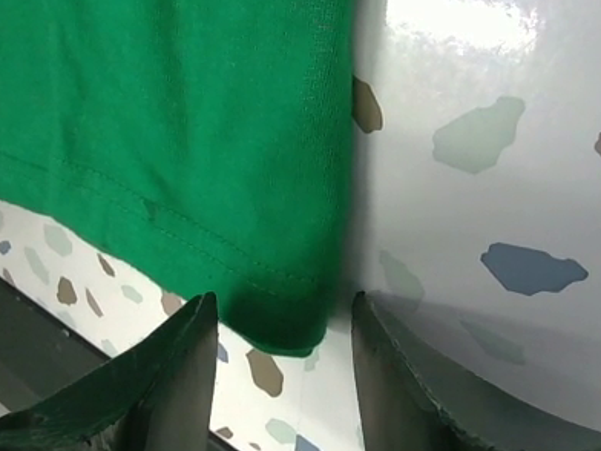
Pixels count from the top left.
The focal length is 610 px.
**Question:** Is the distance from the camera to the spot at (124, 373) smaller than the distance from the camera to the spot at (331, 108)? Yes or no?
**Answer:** Yes

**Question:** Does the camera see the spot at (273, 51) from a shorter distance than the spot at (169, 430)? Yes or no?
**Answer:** No

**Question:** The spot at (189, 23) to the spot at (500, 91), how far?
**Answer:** 0.071 m

